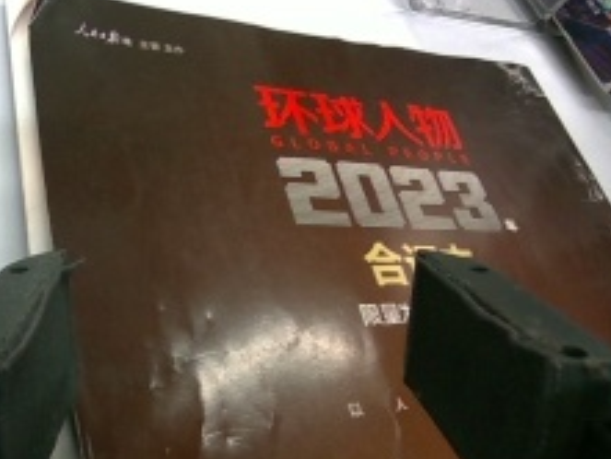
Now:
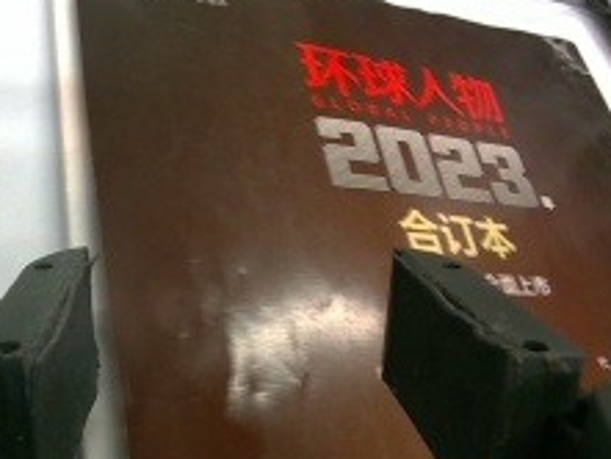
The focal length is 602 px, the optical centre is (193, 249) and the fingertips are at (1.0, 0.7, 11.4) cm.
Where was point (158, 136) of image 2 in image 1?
[119, 185]
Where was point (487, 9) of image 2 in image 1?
[442, 39]
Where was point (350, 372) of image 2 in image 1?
[322, 412]
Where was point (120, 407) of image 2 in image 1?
out of view
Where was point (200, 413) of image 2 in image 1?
out of view
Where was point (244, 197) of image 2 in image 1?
[208, 241]
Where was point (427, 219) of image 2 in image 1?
[391, 251]
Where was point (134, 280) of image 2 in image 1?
[99, 333]
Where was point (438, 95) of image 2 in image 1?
[396, 127]
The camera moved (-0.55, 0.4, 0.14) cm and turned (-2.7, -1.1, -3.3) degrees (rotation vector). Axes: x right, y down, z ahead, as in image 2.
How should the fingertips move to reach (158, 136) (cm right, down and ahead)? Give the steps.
Same point in image 1: (119, 185)
Lens distortion: small
With the camera's turn undone = (119, 185) rotated by (2.7, 1.1, 3.3) degrees = (135, 152)
Parallax in x = 135 − 158 = -23 px
Pixels from centre = 135 − 193 = -58 px
Depth = (focal length × move right − pixels from centre × move ahead) ÷ parallax = (602 × (-0.55) − (-58) × 0.14) ÷ (-23) = (-331.1 − (-8.12)) ÷ (-23) = -322.98 ÷ (-23) = 14.0 cm
Right of the camera = (x − centre x) × depth ÷ focal length = (158 − 193) × 14.0 ÷ 602 = -0.8 cm
Down from the camera = (y − centre y) × depth ÷ focal length = (136 − 249) × 14.0 ÷ 602 = -2.6 cm
Offset = (right, down, depth) − fingertips = (-0.8, -2.6, 14.0) − (1.0, 0.7, 11.4) = (-1.8, -3.3, 2.6) cm
Would closing now pinch that exact spot? no
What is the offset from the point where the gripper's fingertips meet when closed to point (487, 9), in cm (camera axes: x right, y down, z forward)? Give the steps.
Same point in image 1: (442, 39)
Lens distortion: small, but the parallax is too slight for a reliable depth
Estimated depth ≈ 23.5 cm
Right of the camera ≈ 11.6 cm
Down from the camera ≈ -9.5 cm
Offset = (right, down, depth) − fingertips = (11.6, -9.5, 23.5) − (1.0, 0.7, 11.4) = (10.6, -10.2, 12.1) cm
Would closing now pinch that exact spot? no
